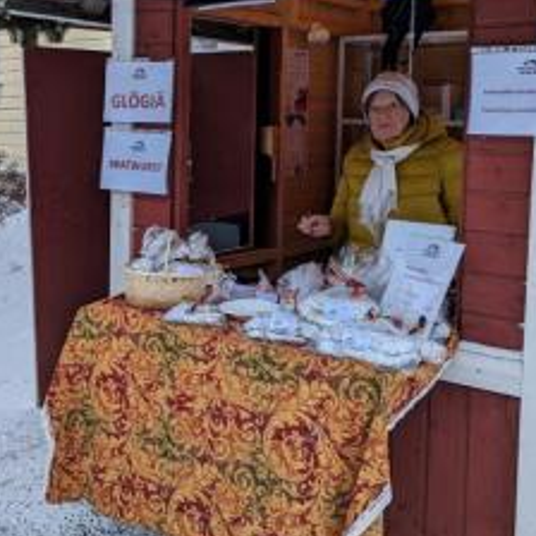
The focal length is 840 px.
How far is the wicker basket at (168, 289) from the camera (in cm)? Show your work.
Endpoints: (123, 288), (210, 289)
True span ≈ 32.0 cm
Apparent span = √((210 - 123)² + (289 - 288)²) = 87 px
Depth = focal length × true span / apparent span = 840 × 32.0 / 87 = 309.0 cm
